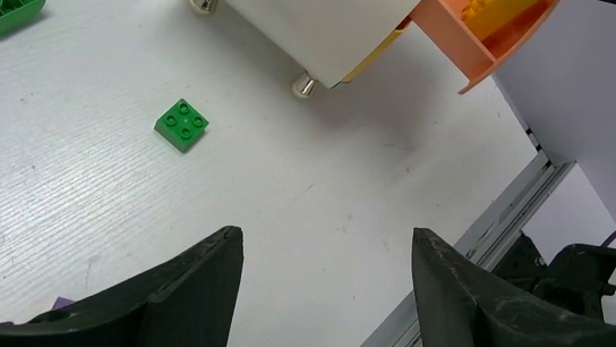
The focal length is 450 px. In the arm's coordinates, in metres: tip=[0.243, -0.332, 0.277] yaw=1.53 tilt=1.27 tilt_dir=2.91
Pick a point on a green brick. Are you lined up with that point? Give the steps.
Green brick: pixel (182, 125)
Going straight down, the gripper lands at: (170, 295)
Gap right in the image ~ -0.012 m (measured parallel to the ground, though from here the point appears right of the landing spot)
Gap up in the image ~ 0.141 m
Image right, in the arm's axes = (cos(yaw), sin(yaw)) = (cos(1.53), sin(1.53)) = (0.041, 0.999)
Image up, in the arm's axes = (-sin(yaw), cos(yaw)) = (-0.999, 0.041)
Move = gap right * image right + gap up * image up = -0.012 * (0.041, 0.999) + 0.141 * (-0.999, 0.041) = (-0.141, -0.006) m
Goal = tip + move = (0.243, -0.332) + (-0.141, -0.006) = (0.102, -0.338) m
Length of the move = sqrt((-0.141)**2 + (-0.006)**2) = 0.141 m
Lined up (within 0.02 m)? 0.141 >= 0.02, so no
